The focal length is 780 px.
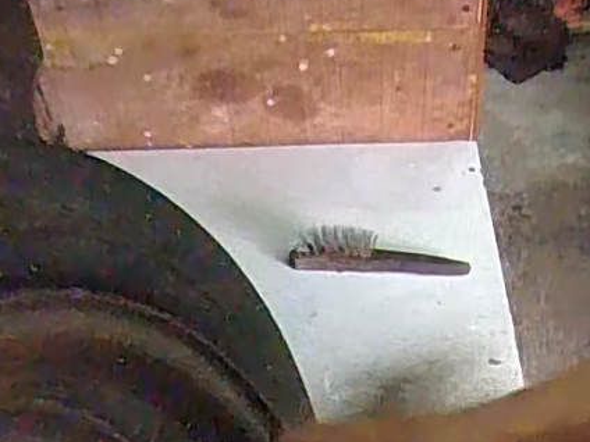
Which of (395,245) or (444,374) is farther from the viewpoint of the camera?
(395,245)

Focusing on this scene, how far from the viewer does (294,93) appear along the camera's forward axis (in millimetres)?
1012

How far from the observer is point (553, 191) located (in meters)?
1.949

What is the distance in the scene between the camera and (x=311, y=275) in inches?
35.47

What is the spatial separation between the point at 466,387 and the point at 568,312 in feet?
3.259

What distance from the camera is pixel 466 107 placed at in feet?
3.371

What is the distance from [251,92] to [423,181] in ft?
0.822

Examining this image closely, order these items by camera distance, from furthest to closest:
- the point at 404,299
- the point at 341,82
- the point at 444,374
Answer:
1. the point at 341,82
2. the point at 404,299
3. the point at 444,374

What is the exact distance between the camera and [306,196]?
3.348 feet

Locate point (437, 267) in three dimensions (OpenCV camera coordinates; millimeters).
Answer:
(168, 55, 898)

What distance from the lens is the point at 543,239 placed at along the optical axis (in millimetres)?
1850

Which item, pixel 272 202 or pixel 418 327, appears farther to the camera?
pixel 272 202

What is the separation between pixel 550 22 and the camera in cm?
214.2

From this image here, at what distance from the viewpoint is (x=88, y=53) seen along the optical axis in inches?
38.76

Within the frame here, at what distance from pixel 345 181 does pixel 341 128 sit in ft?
0.252

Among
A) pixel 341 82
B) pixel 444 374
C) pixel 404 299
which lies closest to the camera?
pixel 444 374

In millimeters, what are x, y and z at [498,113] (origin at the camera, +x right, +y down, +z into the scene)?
(524, -276, 1962)

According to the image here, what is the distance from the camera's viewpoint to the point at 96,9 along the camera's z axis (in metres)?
0.947

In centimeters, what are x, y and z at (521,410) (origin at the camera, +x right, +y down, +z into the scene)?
(22.6, 18.9, 74.9)

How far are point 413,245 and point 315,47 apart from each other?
0.895 ft

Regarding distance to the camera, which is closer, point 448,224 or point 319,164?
point 448,224

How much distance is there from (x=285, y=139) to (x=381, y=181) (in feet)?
0.486

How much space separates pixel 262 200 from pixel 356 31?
0.248 meters
